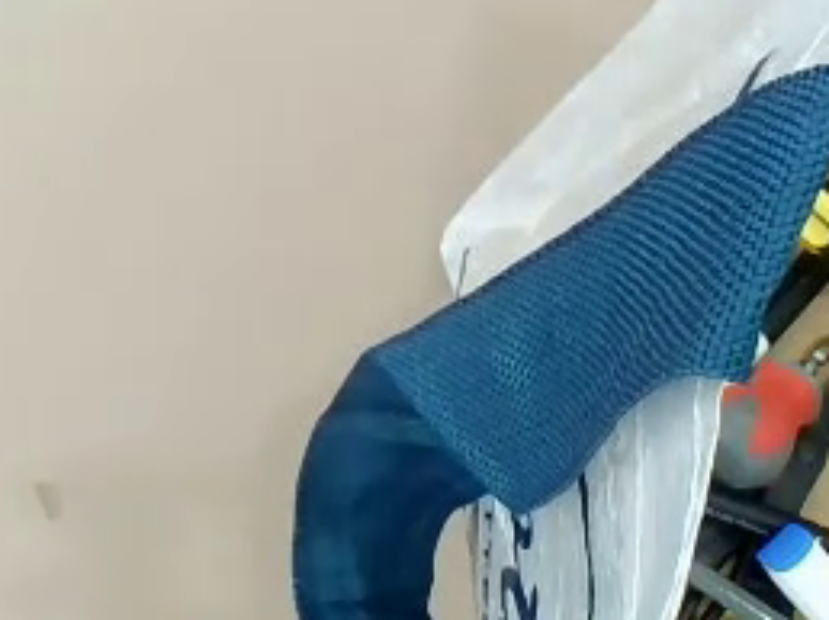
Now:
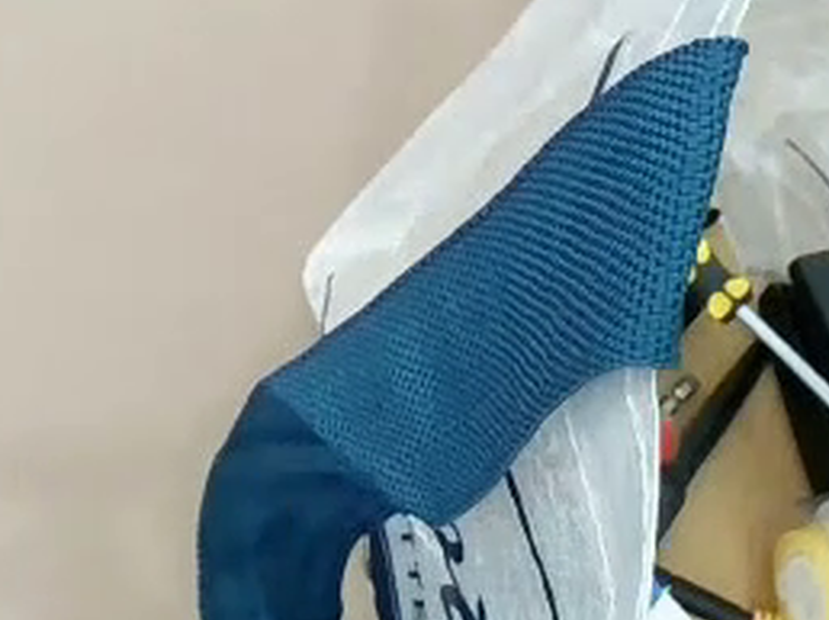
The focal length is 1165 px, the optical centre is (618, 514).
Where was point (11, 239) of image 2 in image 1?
[143, 211]
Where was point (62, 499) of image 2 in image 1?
[202, 469]
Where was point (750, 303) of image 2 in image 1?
out of view
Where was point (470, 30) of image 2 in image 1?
[597, 2]
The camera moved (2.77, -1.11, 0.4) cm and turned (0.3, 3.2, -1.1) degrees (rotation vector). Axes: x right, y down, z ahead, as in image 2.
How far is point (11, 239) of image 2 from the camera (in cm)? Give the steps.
In image 1: (143, 211)
Lens distortion: too large to triangulate
Depth by eye ≈ 36.2 cm
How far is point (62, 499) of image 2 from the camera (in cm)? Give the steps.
In image 1: (202, 469)
Lens distortion: too large to triangulate
Depth by eye ≈ 36.6 cm
